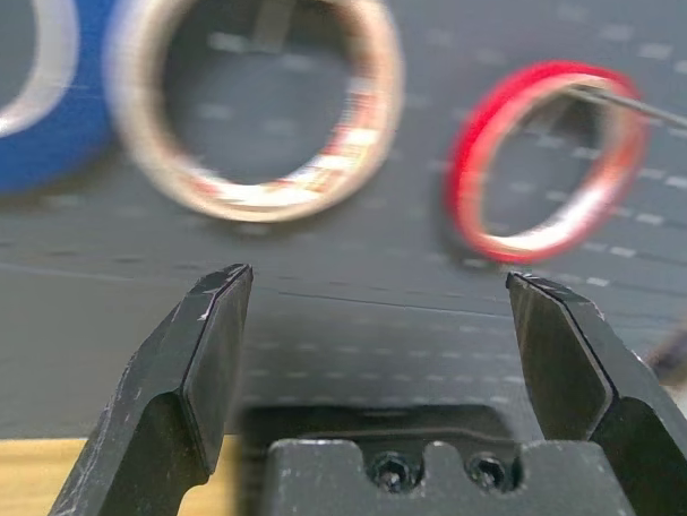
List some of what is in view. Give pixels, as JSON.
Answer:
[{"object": "red tape ring", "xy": [544, 162]}]

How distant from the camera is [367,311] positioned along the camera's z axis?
0.25 metres

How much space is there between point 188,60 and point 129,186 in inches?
2.22

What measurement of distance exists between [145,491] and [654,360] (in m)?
0.40

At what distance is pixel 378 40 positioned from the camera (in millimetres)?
156

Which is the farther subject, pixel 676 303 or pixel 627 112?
pixel 676 303

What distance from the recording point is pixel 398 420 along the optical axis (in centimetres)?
29.4

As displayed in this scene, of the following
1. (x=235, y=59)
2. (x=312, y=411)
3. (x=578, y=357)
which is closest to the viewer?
(x=578, y=357)

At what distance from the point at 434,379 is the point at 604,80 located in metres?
0.20

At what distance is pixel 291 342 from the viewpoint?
24.9 cm

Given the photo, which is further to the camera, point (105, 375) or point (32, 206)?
point (105, 375)

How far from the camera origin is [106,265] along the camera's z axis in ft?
0.64

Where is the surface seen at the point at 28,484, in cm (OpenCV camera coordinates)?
(-16.4, 11.8, 23.1)

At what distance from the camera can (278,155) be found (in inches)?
7.04

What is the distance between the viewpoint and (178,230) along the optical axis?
0.19 metres

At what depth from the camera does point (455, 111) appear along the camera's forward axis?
19.4cm

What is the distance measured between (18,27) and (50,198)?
0.06m

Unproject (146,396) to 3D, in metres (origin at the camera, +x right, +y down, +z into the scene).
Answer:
(-0.033, 0.023, 0.074)
